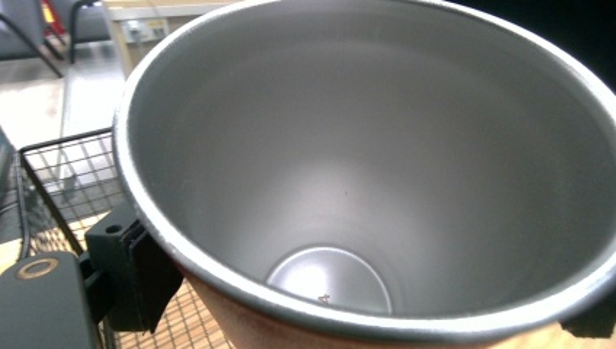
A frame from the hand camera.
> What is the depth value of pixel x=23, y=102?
75.7 inches
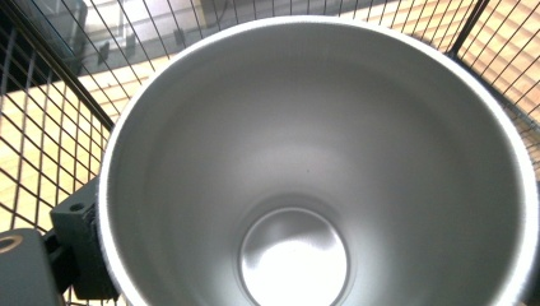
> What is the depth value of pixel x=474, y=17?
9.4 inches
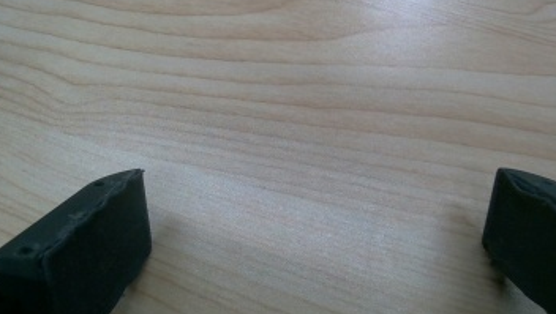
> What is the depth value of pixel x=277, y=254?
3.8 inches
